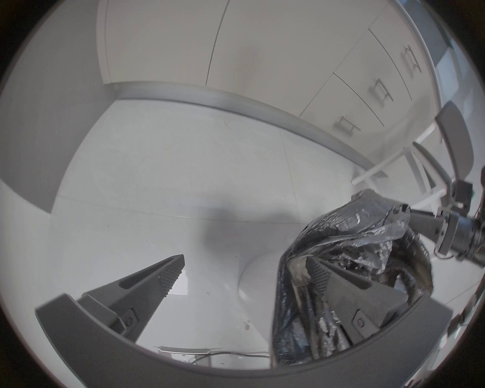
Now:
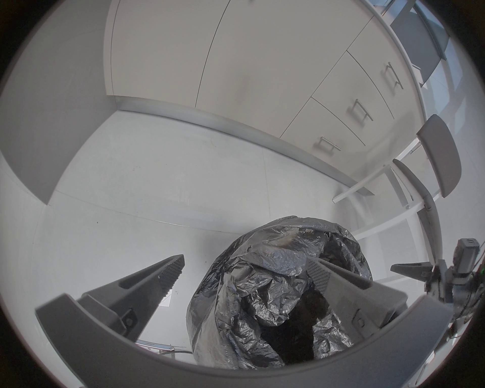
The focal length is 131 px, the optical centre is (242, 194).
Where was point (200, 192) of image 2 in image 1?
[221, 179]
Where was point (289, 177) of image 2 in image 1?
[309, 159]
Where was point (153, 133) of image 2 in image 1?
[160, 119]
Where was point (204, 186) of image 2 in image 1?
[225, 172]
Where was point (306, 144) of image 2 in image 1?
[326, 124]
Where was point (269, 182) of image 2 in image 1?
[291, 165]
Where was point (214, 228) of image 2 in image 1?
[240, 218]
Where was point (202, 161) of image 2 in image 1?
[219, 145]
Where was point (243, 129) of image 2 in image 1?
[258, 109]
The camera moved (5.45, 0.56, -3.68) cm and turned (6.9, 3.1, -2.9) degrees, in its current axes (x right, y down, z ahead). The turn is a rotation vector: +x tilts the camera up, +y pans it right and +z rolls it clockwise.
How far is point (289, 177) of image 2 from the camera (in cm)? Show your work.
In image 1: (309, 159)
Lens distortion: too large to triangulate
Estimated depth ≈ 62.4 cm
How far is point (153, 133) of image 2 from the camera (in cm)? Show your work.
In image 1: (160, 119)
Lens distortion: too large to triangulate
Estimated depth ≈ 43.7 cm
